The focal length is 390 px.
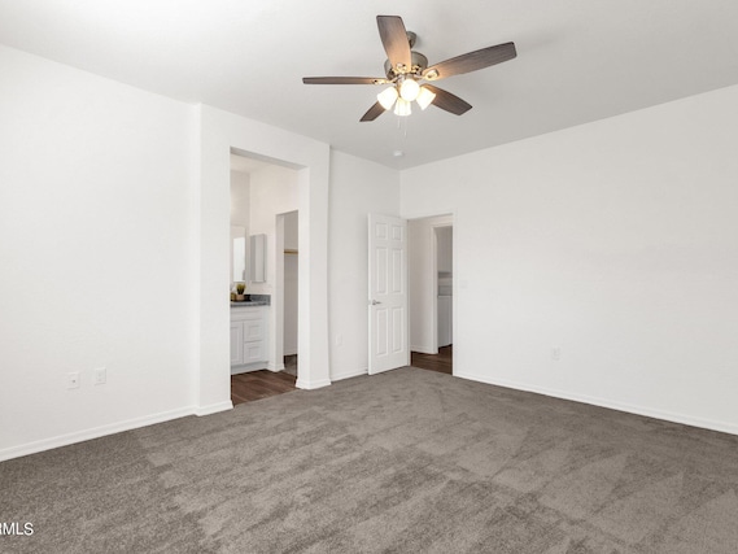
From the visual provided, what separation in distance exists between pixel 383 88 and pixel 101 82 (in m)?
2.23

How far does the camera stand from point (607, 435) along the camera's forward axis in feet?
10.4

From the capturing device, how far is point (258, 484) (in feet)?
7.54

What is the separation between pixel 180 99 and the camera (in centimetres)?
344

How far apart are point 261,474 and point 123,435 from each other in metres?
1.38

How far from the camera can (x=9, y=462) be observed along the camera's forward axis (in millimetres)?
2532

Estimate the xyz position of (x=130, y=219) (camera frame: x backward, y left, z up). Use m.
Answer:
(-3.18, 1.97, 0.47)

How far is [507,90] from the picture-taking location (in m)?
3.31

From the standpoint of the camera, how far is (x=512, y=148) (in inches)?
181

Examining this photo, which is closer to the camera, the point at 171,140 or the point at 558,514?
the point at 558,514

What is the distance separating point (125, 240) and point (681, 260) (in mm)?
4709

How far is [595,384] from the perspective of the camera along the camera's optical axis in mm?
3959

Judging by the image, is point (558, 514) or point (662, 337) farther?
point (662, 337)

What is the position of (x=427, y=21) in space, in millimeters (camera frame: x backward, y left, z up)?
(-2394, -350, 1544)

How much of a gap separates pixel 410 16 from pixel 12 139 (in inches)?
110

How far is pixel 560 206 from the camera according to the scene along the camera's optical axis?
4.22 metres

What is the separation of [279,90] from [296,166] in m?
1.20

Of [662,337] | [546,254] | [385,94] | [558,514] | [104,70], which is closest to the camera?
[558,514]

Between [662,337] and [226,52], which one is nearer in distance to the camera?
[226,52]

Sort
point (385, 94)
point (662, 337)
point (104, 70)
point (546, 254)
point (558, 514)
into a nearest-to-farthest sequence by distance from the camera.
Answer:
point (558, 514) < point (385, 94) < point (104, 70) < point (662, 337) < point (546, 254)

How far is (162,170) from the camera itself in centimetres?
338

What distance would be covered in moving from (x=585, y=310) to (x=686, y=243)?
1.00 metres

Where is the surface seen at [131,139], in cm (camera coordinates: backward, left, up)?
(-320, 197, 114)
